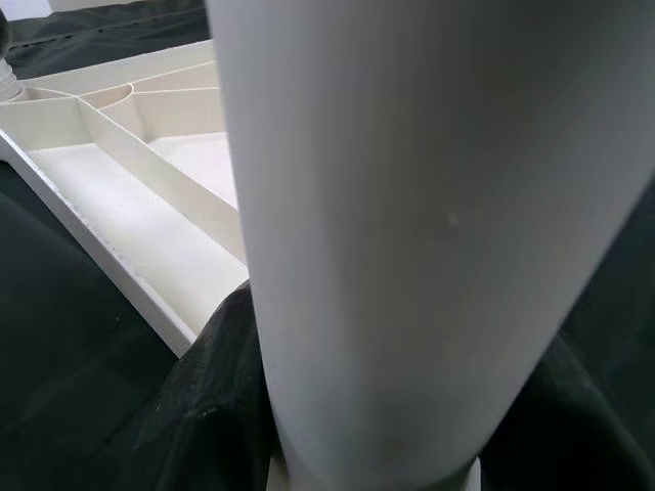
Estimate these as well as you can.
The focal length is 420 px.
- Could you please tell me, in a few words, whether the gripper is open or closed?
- Unclear; its jaws aren't plainly visible
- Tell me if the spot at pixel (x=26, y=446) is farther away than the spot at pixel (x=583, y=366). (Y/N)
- Y
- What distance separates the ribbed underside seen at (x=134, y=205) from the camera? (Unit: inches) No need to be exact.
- 9 in
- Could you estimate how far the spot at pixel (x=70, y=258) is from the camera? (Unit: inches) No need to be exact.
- 8 in
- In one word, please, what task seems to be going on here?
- Assembly
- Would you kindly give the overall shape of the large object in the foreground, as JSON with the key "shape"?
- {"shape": "tapered cylinder"}
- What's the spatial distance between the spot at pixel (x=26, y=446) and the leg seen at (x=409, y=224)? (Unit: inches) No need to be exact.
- 6 in
